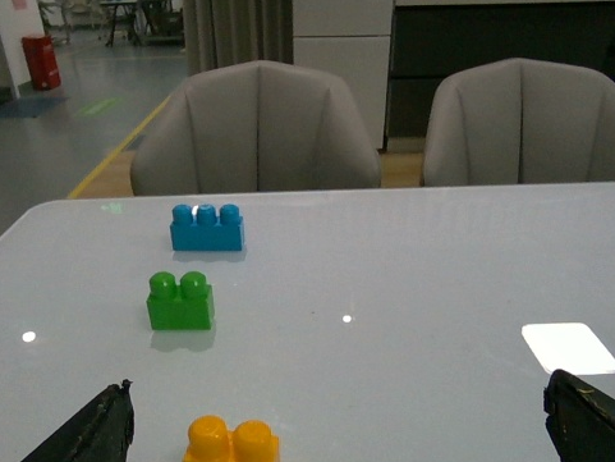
Along the approach direction, how far is the yellow block @ (232, 457) past the fingertips? Answer: 6.4 inches.
To line the hand up with the yellow block @ (232, 457), how far left or right, and how far up or down? Answer: Left 1.6 inches, down 8.6 inches.
